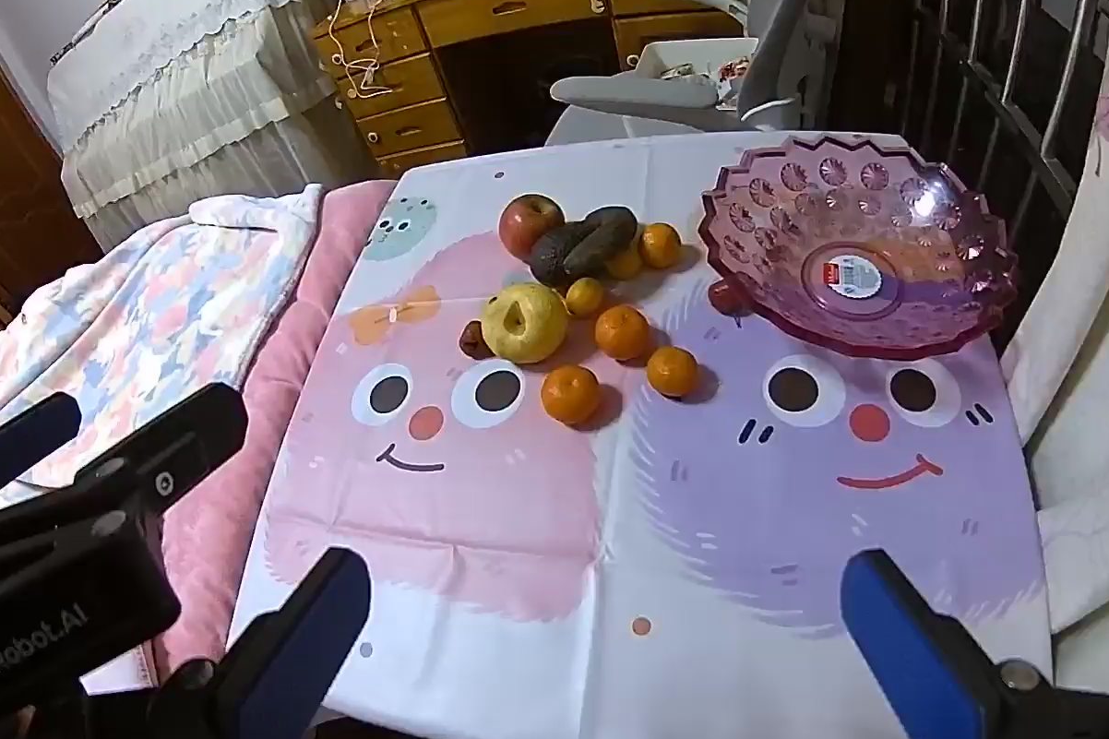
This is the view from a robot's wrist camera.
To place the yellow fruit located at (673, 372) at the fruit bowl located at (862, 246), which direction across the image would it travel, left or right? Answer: Right
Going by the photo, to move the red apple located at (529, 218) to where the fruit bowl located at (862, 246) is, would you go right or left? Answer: Right
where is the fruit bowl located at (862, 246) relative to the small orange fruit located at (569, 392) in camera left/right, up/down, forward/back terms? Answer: Right by 27.2 cm / up by 13.9 cm / forward by 6.3 cm
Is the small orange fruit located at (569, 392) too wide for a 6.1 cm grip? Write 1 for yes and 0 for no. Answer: 0
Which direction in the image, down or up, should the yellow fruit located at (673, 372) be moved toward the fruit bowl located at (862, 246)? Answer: Up
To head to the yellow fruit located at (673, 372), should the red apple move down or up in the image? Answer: Down
